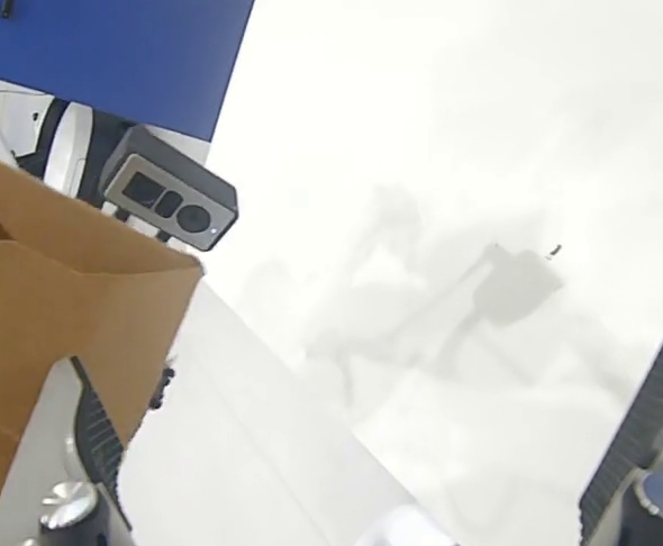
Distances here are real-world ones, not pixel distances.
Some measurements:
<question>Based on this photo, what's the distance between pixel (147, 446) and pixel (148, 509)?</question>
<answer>26 centimeters</answer>
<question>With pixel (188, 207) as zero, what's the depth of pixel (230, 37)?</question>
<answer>130 centimeters</answer>
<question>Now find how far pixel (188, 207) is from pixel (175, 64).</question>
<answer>138 centimeters</answer>
